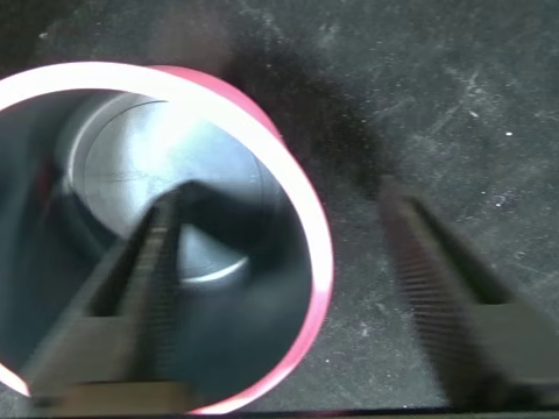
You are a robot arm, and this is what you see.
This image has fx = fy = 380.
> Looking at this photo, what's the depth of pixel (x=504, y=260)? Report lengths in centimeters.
13.4 centimeters
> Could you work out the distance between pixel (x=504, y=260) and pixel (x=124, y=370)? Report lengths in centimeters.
12.6 centimeters
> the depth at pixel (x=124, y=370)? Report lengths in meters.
0.062 meters
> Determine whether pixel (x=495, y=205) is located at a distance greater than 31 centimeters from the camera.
No
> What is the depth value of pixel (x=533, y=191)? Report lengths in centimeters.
12.5 centimeters
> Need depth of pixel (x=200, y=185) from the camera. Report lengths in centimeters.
11.5 centimeters
